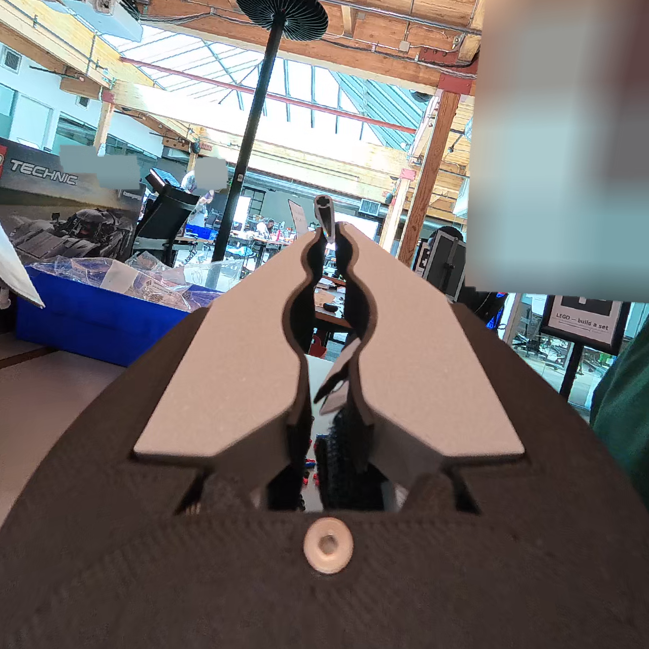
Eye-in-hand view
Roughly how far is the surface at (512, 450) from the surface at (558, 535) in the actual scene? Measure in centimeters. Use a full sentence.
The distance separating the surface at (512, 450) and the surface at (558, 535) is roughly 1.2 cm.
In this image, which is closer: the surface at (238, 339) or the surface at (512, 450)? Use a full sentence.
Comparing the surface at (238, 339) and the surface at (512, 450), the smaller distance from the camera belongs to the surface at (512, 450).
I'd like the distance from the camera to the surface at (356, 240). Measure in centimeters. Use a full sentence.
The estimated depth of the surface at (356, 240) from the camera is 11.8 cm.
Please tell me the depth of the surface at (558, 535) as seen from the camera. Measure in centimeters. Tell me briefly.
The depth of the surface at (558, 535) is 5.8 cm.
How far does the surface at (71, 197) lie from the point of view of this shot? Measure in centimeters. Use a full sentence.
Along the camera's viewing axis, the surface at (71, 197) is 59.6 cm out.
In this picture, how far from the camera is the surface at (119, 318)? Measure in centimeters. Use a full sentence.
The camera is separated from the surface at (119, 318) by 54.8 cm.
